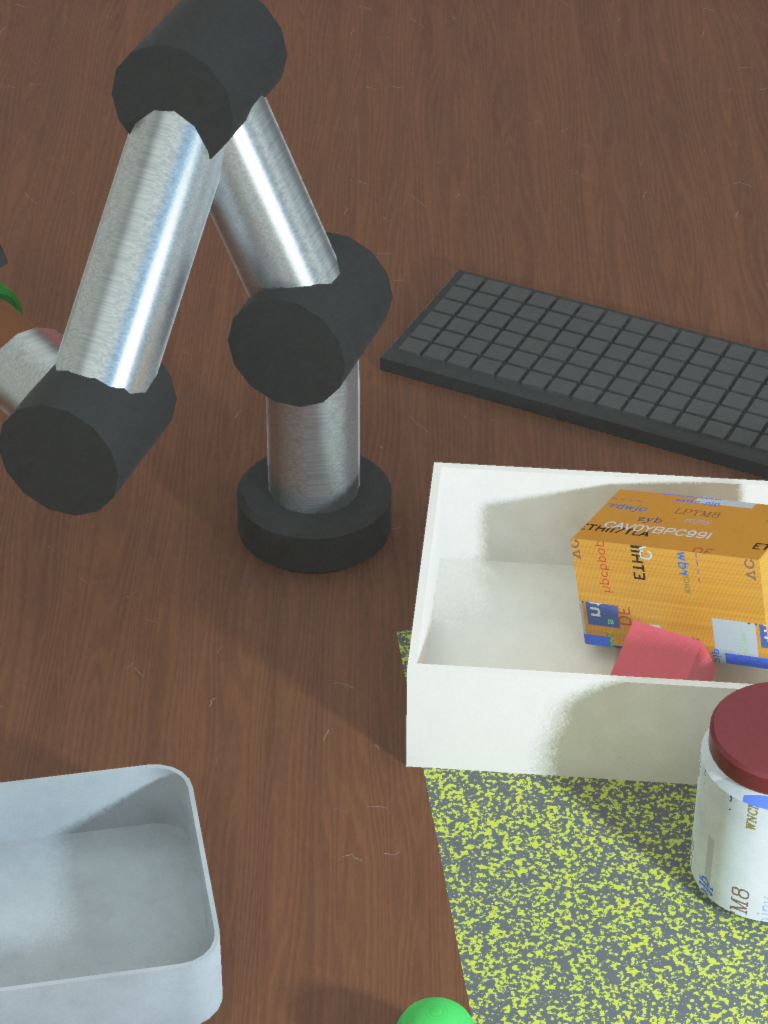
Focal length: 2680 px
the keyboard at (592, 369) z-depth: 187 centimetres
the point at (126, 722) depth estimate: 160 centimetres
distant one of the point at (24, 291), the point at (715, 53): the point at (715, 53)
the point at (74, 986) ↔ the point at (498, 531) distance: 46 centimetres
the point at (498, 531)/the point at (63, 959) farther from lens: the point at (498, 531)
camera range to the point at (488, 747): 155 centimetres
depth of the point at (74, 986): 137 centimetres
